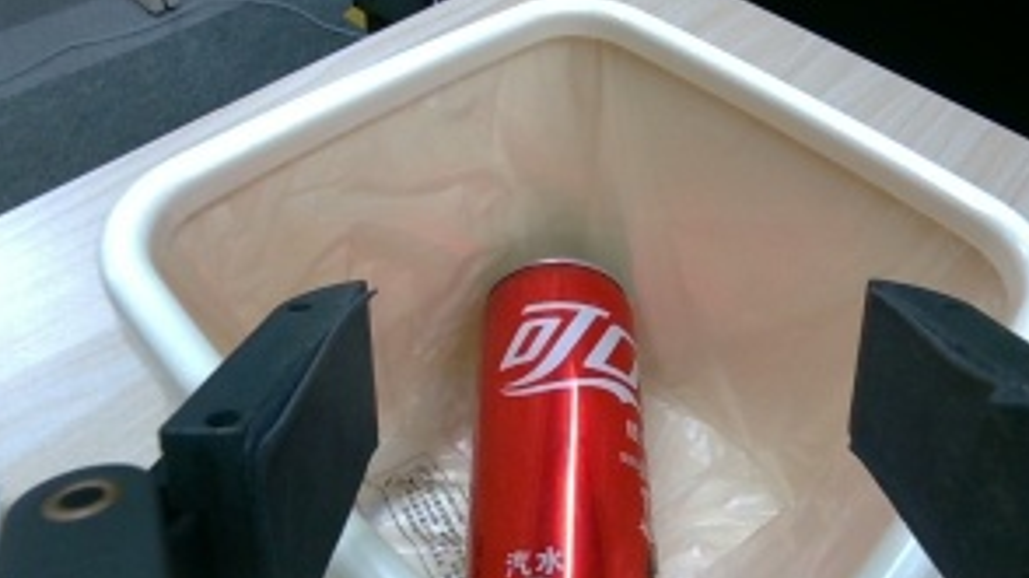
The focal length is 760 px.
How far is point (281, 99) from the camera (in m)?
0.41
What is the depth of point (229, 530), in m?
0.07
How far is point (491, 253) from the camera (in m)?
0.26
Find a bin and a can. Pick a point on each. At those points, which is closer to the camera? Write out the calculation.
Bin: pixel (558, 134), depth ≈ 24.9 cm
Can: pixel (561, 558), depth ≈ 19.7 cm
Compare the depths: 19.7 < 24.9
Closer to the camera: can
